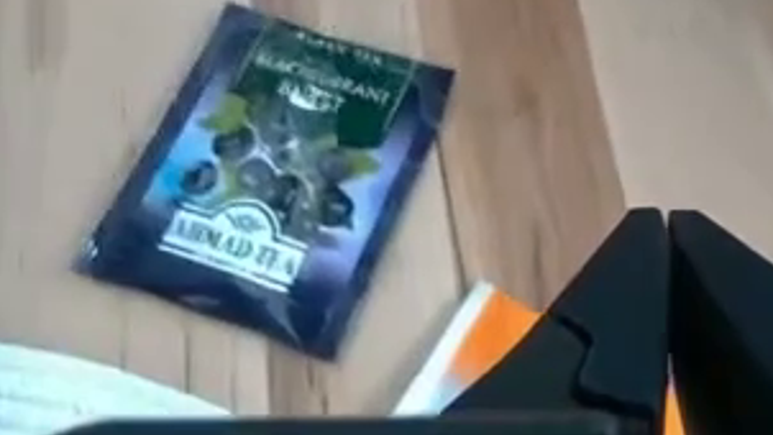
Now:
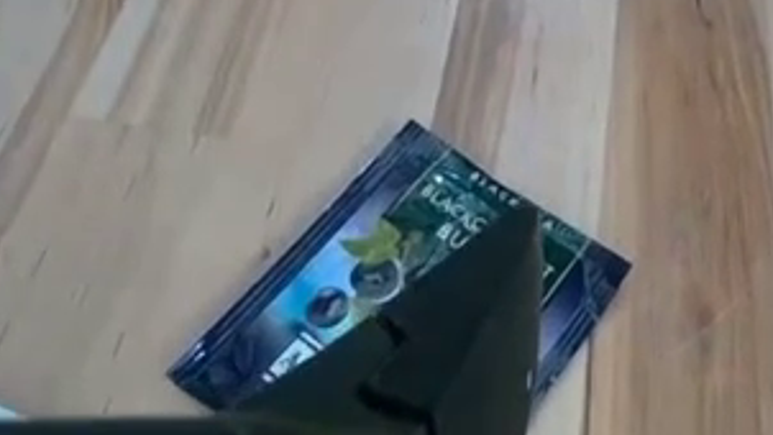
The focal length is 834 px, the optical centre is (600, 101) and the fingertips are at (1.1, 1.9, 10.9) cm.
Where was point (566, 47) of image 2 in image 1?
out of view
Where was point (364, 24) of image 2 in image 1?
out of view
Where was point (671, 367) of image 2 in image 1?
[509, 140]
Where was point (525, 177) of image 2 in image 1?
[346, 23]
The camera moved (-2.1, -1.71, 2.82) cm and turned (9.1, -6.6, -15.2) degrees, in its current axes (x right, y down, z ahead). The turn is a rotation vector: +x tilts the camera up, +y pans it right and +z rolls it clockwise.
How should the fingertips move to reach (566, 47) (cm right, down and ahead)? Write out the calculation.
Same point in image 1: out of view, so can't triangulate
Depth by eye ≈ 22.6 cm
Right of the camera = (x − centre x) × depth / focal length = (566 − 600) × 22.6 / 834 = -0.9 cm
Down from the camera = (y − centre y) × depth / focal length = (47 − 101) × 22.6 / 834 = -1.5 cm
From the fingertips = (right, down, depth) − fingertips = (-0.9, -1.5, 22.6) − (1.1, 1.9, 10.9) = (-2.0, -3.4, 11.7) cm
If I closed now, would that point be between the fingertips? no
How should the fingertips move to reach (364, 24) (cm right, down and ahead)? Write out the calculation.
Same point in image 1: out of view, so can't triangulate
Depth by eye ≈ 22.4 cm
Right of the camera = (x − centre x) × depth / focal length = (364 − 600) × 22.4 / 834 = -6.3 cm
Down from the camera = (y − centre y) × depth / focal length = (24 − 101) × 22.4 / 834 = -2.1 cm
From the fingertips = (right, down, depth) − fingertips = (-6.3, -2.1, 22.4) − (1.1, 1.9, 10.9) = (-7.4, -4.0, 11.5) cm
If I closed now, would that point be between the fingertips? no
